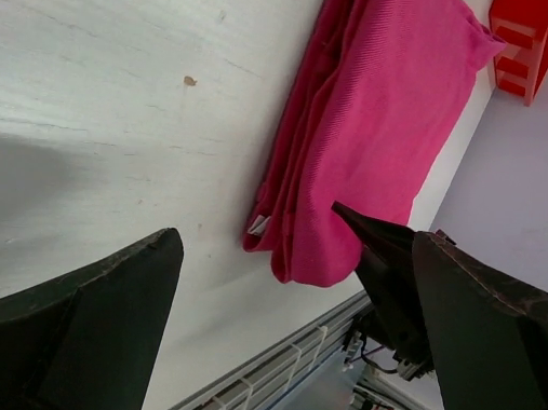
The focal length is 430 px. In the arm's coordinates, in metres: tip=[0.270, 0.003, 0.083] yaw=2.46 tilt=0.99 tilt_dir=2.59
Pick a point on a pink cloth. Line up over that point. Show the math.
Pink cloth: at (399, 48)
Where the gripper would land: (156, 166)
Gap right in the picture ≈ 0.155 m
Gap up in the picture ≈ 0.001 m
Picture right, in the arm's axes = (cos(yaw), sin(yaw)) = (cos(2.46), sin(2.46)) = (-0.777, 0.630)
Picture up, in the arm's axes = (-sin(yaw), cos(yaw)) = (-0.630, -0.777)
Move = gap right * picture right + gap up * picture up = 0.155 * (-0.777, 0.630) + 0.001 * (-0.630, -0.777) = (-0.121, 0.097) m
Goal = tip + move = (0.270, 0.003) + (-0.121, 0.097) = (0.149, 0.100) m
Length of the move = sqrt((-0.121)^2 + 0.097^2) = 0.155 m
Already lined up (within 0.02 m)? 0.155 >= 0.02, so no
